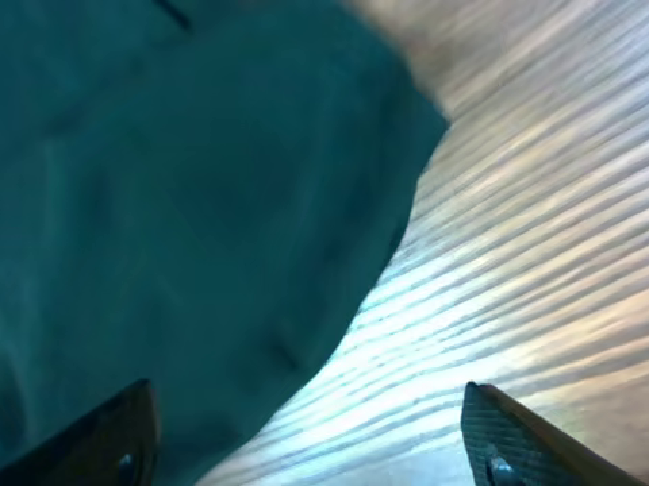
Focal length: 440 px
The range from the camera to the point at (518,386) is 20.7 cm.
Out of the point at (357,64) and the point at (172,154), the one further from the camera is the point at (172,154).
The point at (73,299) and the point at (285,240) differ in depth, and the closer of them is the point at (285,240).
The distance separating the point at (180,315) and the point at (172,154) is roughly 8.8 cm.
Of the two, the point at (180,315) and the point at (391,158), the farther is the point at (180,315).
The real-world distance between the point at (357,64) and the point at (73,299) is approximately 19.6 cm.
